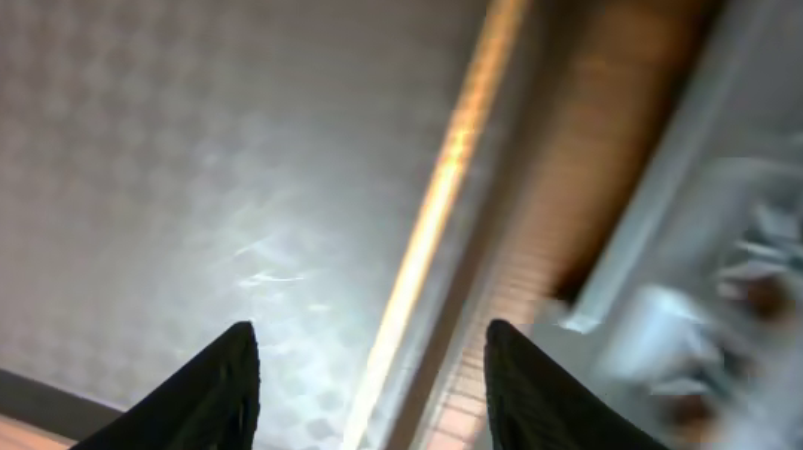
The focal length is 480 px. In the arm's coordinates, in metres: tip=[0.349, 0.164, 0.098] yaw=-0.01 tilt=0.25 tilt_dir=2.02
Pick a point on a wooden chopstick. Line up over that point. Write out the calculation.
Wooden chopstick: at (449, 187)
Spot straight below the gripper: (392, 217)
Error right in the picture ≈ 0.022 m
Error up in the picture ≈ 0.013 m
Picture right, in the arm's axes = (cos(yaw), sin(yaw)) = (cos(-0.01), sin(-0.01)) = (1.000, -0.010)
Picture up, in the arm's axes = (-sin(yaw), cos(yaw)) = (0.010, 1.000)
Move = error right × picture right + error up × picture up = 0.022 × (1.000, -0.010) + 0.013 × (0.010, 1.000) = (0.022, 0.013) m
New position = tip + move = (0.349, 0.164) + (0.022, 0.013) = (0.371, 0.177) m
Distance to move = √(0.022² + 0.013²) = 0.026 m
Lined up before the move (within 0.02 m)? 0.026 ≥ 0.02, so no
